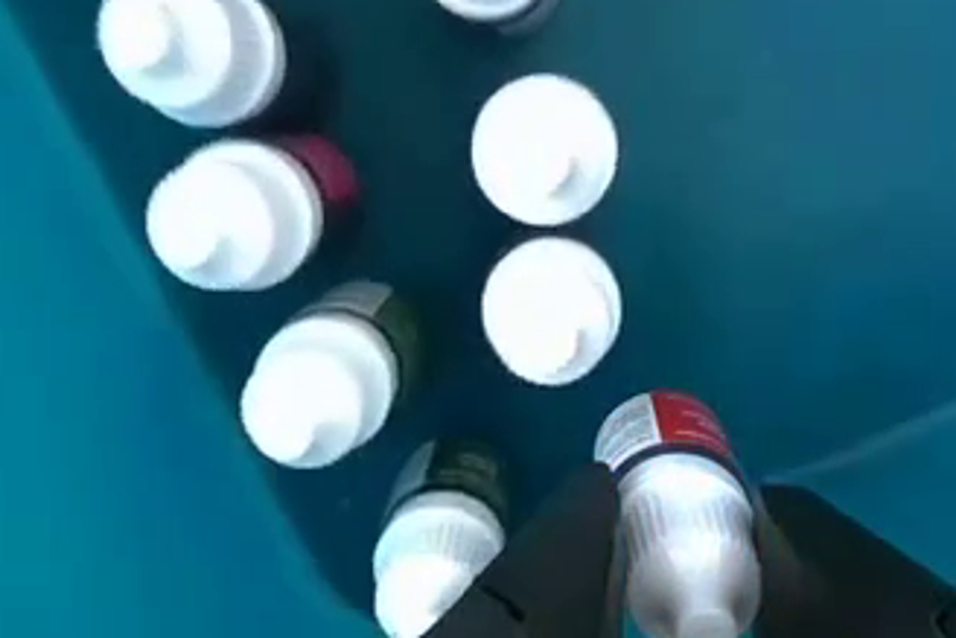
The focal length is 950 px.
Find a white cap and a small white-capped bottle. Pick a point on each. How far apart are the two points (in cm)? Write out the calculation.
White cap: at (540, 126), depth ≈ 11.1 cm
Small white-capped bottle: at (555, 295), depth ≈ 11.3 cm
Gap in the image plane ≈ 2.0 cm
Depth gap = 11.3 − 11.1 = 0.2 cm
Distance = √(gap in the image plane² + depth gap²) = √(2.0² + 0.2²) = 2.0 cm
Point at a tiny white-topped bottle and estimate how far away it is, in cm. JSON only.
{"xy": [190, 45], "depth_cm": 10.0}
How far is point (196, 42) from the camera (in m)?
0.100
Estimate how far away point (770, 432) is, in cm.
16.0
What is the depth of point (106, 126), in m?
0.141
